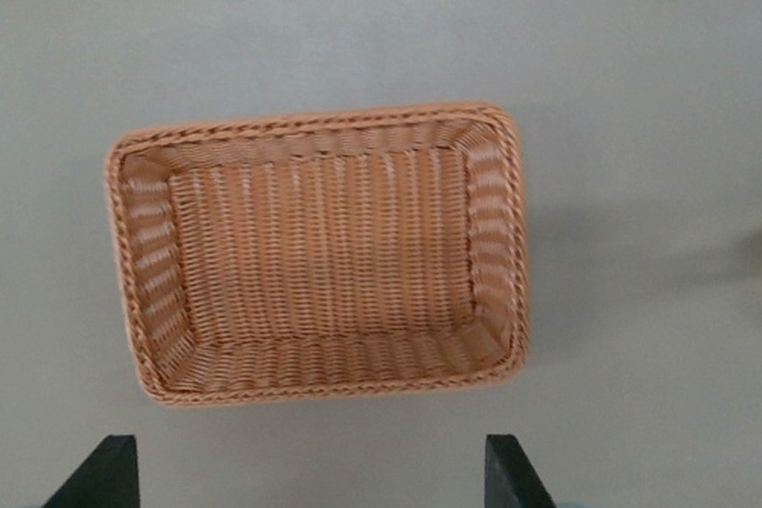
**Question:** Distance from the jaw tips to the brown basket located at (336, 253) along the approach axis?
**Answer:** 388 millimetres.

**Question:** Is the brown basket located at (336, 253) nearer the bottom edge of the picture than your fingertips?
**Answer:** No.

